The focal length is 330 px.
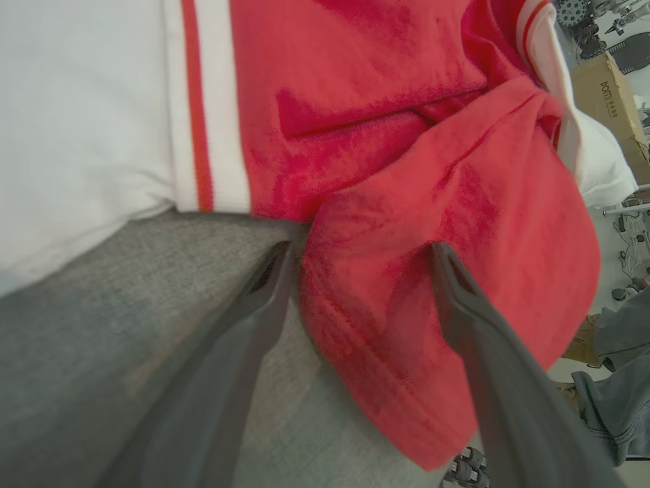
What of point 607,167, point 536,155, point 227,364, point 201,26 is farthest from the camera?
point 607,167

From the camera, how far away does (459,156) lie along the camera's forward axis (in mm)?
115

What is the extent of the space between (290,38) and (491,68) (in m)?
0.091

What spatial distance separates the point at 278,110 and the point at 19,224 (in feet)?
0.220

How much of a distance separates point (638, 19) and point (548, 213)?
3.749 m

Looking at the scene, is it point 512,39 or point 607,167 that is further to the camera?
point 607,167

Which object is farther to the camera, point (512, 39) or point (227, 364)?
point (512, 39)

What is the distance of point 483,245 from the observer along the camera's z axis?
0.362 ft

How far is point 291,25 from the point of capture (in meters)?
0.102

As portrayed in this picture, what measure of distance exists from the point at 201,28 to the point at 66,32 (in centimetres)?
3.4

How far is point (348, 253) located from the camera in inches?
4.05

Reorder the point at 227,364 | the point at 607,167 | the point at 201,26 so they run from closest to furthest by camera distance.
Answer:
1. the point at 227,364
2. the point at 201,26
3. the point at 607,167

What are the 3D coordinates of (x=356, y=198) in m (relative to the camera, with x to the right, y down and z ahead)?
(0.010, -0.014, 0.099)

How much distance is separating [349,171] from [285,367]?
0.222 ft

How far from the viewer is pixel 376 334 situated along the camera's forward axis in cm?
10.6

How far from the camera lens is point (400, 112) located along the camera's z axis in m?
0.125

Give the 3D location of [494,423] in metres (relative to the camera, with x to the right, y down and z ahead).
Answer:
(0.033, 0.035, 0.062)

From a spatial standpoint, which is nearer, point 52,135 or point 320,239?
point 52,135

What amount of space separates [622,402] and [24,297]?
73.6cm

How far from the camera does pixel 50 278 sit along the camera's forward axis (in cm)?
7.3

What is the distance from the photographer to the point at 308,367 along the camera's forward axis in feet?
0.364

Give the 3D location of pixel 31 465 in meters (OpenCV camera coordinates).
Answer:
(-0.058, 0.044, 0.067)

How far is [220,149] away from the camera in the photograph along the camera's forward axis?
0.093 m
